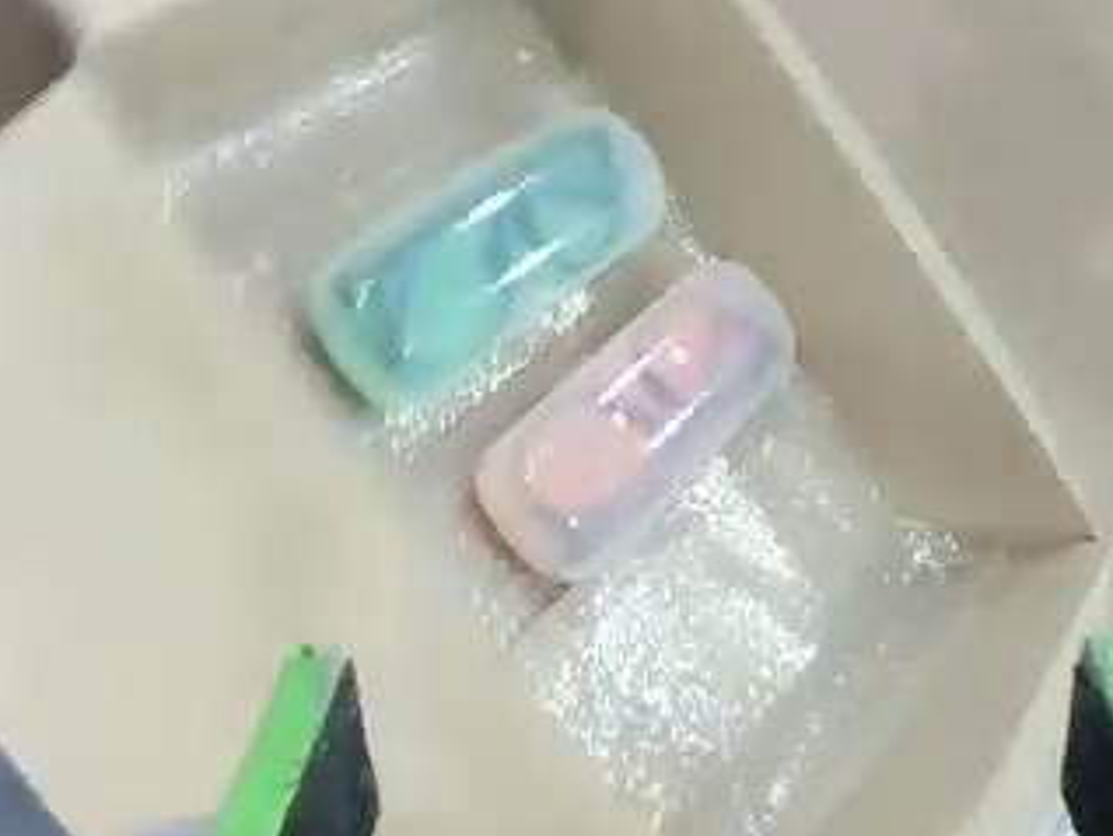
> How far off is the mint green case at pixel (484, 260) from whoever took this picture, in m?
0.458 m.
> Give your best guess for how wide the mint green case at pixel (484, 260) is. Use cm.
6.4 cm.
